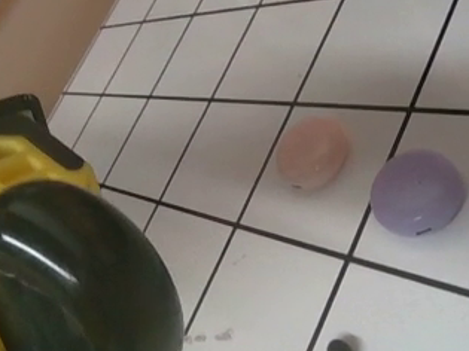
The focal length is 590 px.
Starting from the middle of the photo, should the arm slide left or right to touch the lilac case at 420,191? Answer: right
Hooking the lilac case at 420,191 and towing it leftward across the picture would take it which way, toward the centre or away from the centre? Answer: toward the centre
